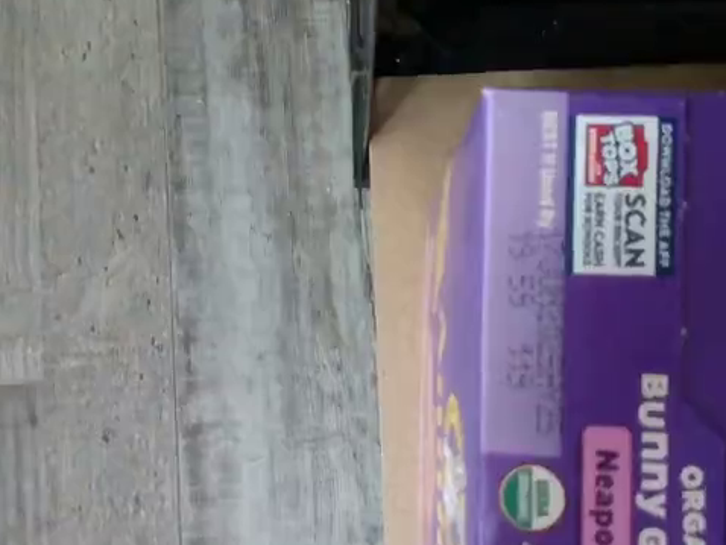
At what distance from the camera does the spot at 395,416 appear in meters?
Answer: 0.342 m.
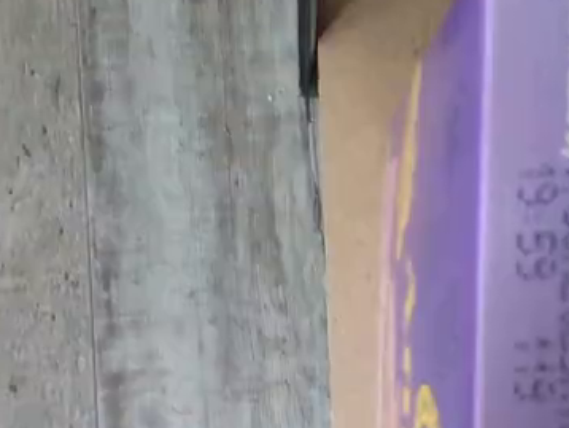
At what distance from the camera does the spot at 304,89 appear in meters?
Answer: 0.366 m.
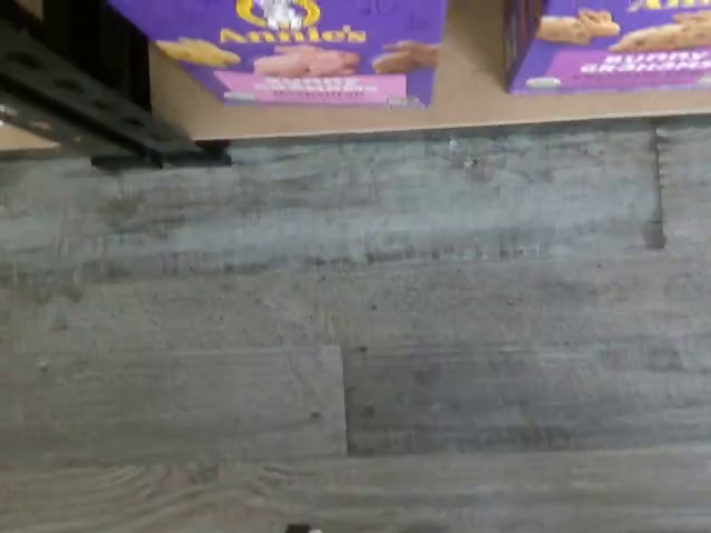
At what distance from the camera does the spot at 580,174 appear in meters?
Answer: 0.499 m.
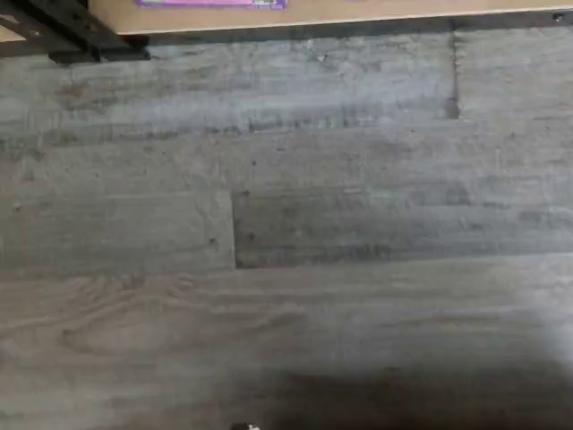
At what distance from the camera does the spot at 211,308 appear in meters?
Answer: 0.579 m.
